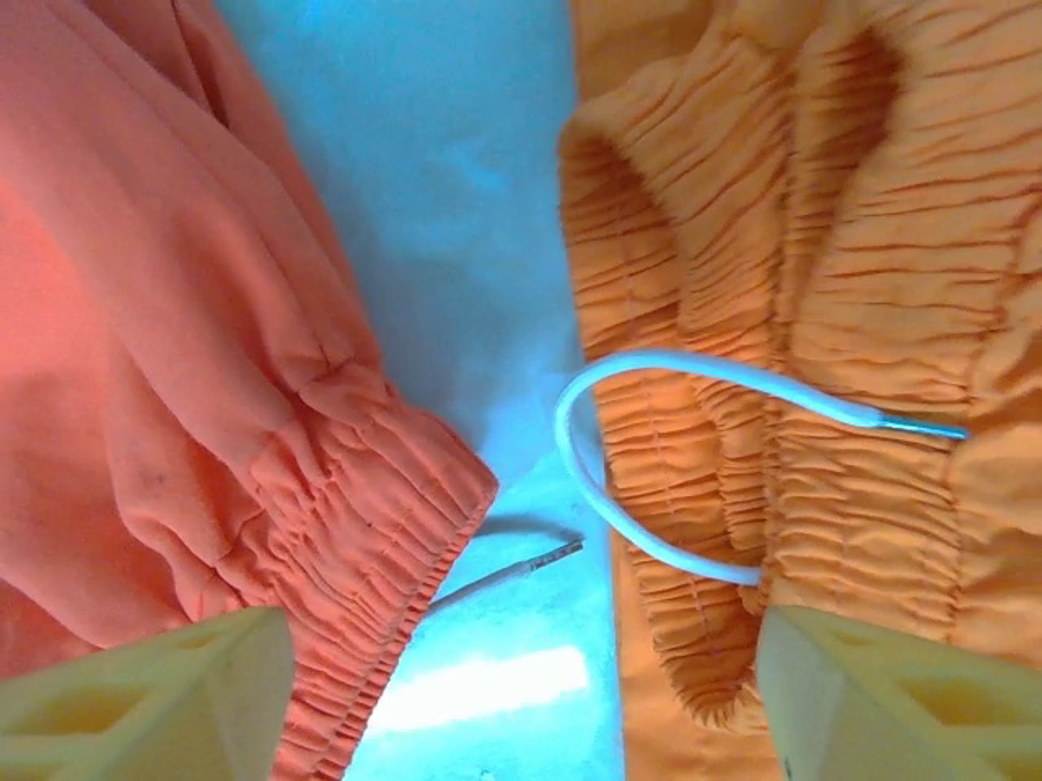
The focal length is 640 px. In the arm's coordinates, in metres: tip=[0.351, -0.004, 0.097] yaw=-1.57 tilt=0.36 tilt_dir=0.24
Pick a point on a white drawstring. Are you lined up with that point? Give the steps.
White drawstring: at (565, 431)
Going straight down, the gripper lands at: (549, 491)
Offset right in the picture ≈ 0.004 m
Offset up in the picture ≈ 0.019 m
Picture right, in the arm's axes = (cos(yaw), sin(yaw)) = (cos(-1.57), sin(-1.57)) = (0.001, -1.000)
Picture up, in the arm's axes = (-sin(yaw), cos(yaw)) = (1.000, 0.001)
Move = offset right * picture right + offset up * picture up = 0.004 * (0.001, -1.000) + 0.019 * (1.000, 0.001) = (0.019, -0.004) m
Goal = tip + move = (0.351, -0.004) + (0.019, -0.004) = (0.370, -0.008) m
Distance to move = sqrt(0.019^2 + (-0.004)^2) = 0.019 m
Lined up (within 0.02 m)? 0.019 < 0.02, so yes
